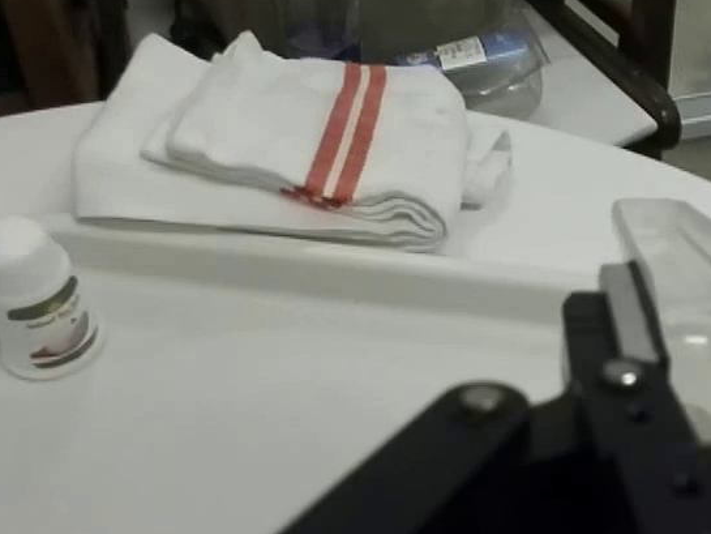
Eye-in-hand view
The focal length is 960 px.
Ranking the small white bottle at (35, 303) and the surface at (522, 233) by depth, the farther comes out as the surface at (522, 233).
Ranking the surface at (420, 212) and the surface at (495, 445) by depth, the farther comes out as the surface at (420, 212).
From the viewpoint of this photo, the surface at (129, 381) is 479 mm away.
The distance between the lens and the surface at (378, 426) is 444 mm.
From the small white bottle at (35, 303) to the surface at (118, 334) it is 61 mm.
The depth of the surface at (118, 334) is 500 mm.
